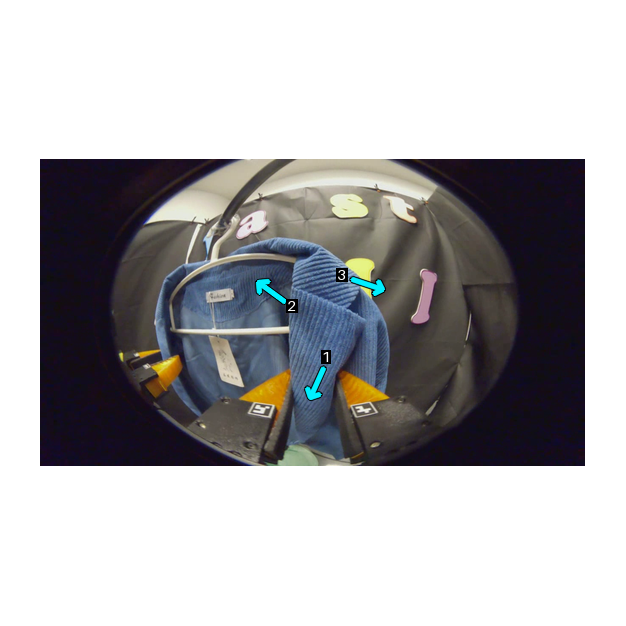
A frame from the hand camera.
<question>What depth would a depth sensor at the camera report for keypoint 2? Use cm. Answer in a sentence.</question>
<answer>The camera is separated from keypoint 2 by 13.7cm.</answer>
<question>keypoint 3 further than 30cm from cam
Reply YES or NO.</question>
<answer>YES</answer>
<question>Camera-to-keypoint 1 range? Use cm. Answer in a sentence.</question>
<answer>Keypoint 1 is at a depth of 9.4cm.</answer>
